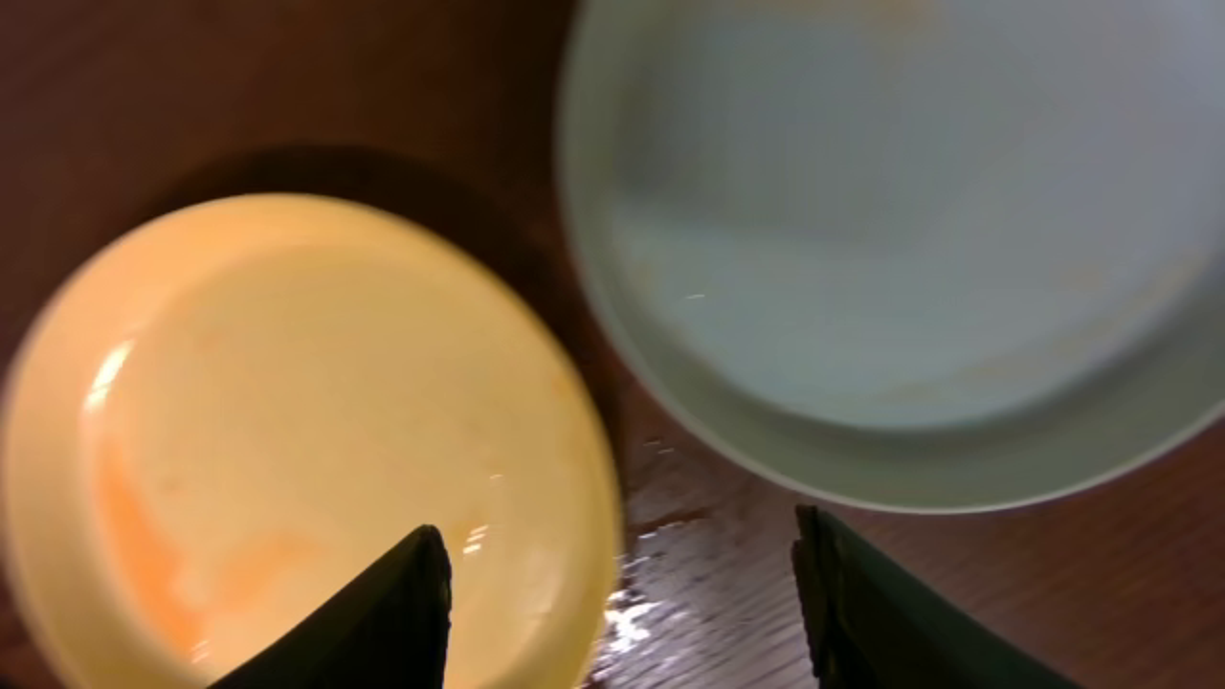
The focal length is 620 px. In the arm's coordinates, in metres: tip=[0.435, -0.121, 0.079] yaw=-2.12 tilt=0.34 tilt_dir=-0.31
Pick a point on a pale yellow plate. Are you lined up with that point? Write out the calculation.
Pale yellow plate: at (295, 391)
Going straight down, the gripper lands at: (633, 431)
Error right in the image ≈ -0.103 m
Error up in the image ≈ 0.010 m
Image right, in the arm's axes = (cos(yaw), sin(yaw)) = (cos(-2.12), sin(-2.12)) = (-0.522, -0.853)
Image up, in the arm's axes = (-sin(yaw), cos(yaw)) = (0.853, -0.522)
Move = error right × image right + error up × image up = -0.103 × (-0.522, -0.853) + 0.010 × (0.853, -0.522) = (0.062, 0.083) m
Target = tip + move = (0.435, -0.121) + (0.062, 0.083) = (0.497, -0.038) m
Length of the move = √(0.062² + 0.083²) = 0.104 m
Lined up (within 0.02 m)? 0.104 ≥ 0.02, so no
